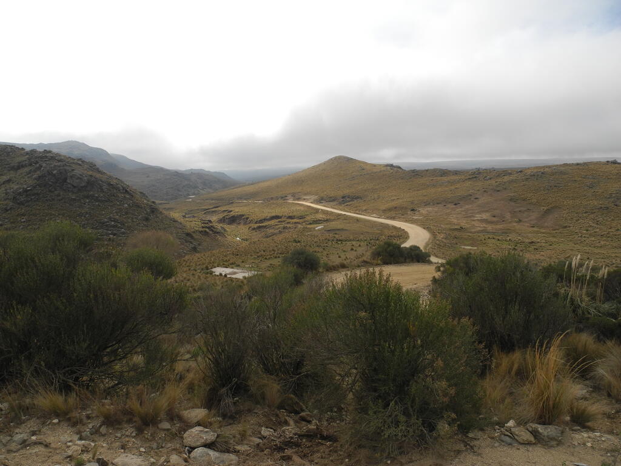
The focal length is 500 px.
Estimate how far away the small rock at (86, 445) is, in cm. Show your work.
Opposite edges: (74, 445), (94, 446)
Physical span ≈ 12.5 cm
Span in pixels = √((94 - 74)² + (446 - 445)²) = 20 px
Distance from the camera = focal length · physical span / span in pixels = 500 · 12.5 / 20 = 312.5 cm
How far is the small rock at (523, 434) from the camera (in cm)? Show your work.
Opposite edges: (513, 427), (531, 444)
Physical span ≈ 17.3 cm
Span in pixels = √((531 - 513)² + (444 - 427)²) = 25 px
Distance from the camera = focal length · physical span / span in pixels = 500 · 17.3 / 25 = 346.0 cm
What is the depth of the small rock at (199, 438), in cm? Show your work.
Opposite edges: (182, 440), (217, 433)
Physical span ≈ 22.2 cm
Span in pixels = √((217 - 182)² + (440 - 433)²) = 36 px
Distance from the camera = focal length · physical span / span in pixels = 500 · 22.2 / 36 = 308.3 cm
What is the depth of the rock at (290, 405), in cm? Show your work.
Opposite edges: (280, 401), (305, 411)
Physical span ≈ 19.7 cm
Span in pixels = √((305 - 280)² + (411 - 401)²) = 27 px
Distance from the camera = focal length · physical span / span in pixels = 500 · 19.7 / 27 = 364.8 cm
